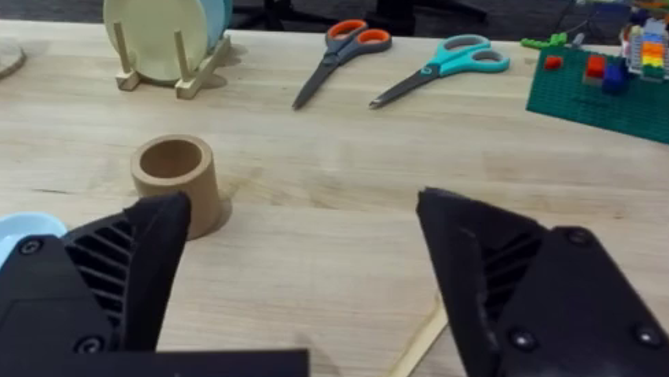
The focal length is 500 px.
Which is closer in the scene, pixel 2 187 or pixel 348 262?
pixel 348 262

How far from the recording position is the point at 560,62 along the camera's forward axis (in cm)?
57.3

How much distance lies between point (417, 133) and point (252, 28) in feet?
6.892

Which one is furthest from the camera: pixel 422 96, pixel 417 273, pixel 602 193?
pixel 422 96

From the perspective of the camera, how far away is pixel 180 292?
337mm

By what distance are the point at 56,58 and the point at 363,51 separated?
36.0 centimetres

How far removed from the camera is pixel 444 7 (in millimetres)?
2657

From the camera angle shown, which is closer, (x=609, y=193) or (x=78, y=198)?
(x=78, y=198)

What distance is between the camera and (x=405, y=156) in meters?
0.456

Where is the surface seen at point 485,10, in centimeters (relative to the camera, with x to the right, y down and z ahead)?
(81.0, -96.1, 271.3)

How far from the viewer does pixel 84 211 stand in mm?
386

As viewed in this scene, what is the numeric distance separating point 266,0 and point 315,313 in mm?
2220

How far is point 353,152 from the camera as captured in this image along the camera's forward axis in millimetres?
457

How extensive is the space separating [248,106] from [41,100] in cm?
21.4

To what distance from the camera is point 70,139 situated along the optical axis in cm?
45.1

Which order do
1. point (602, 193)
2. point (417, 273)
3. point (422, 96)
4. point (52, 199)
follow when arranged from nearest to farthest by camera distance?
point (417, 273) → point (52, 199) → point (602, 193) → point (422, 96)

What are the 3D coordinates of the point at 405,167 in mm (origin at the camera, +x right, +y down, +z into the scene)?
(61, -18, 444)

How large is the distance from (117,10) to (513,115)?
411 millimetres

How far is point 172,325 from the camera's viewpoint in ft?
1.048

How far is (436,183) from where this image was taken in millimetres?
432

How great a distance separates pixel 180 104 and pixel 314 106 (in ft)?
0.452

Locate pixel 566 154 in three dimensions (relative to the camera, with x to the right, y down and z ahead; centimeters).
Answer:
(21.0, -3.2, 47.0)
